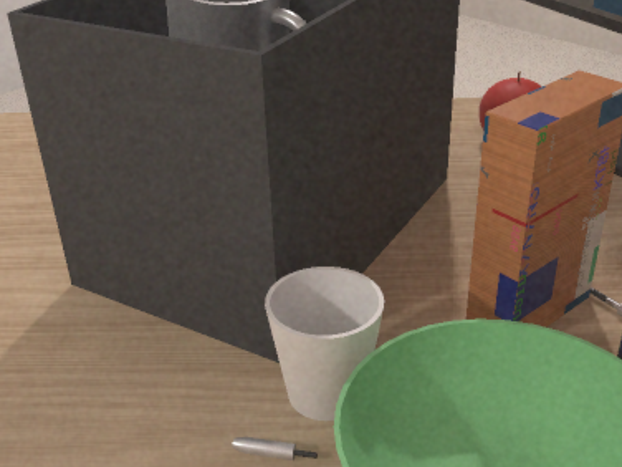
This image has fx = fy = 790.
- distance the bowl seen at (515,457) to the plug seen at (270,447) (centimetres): 14
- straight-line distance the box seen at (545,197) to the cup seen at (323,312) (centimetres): 16
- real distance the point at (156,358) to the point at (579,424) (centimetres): 28
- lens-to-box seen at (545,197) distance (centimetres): 49
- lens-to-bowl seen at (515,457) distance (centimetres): 47
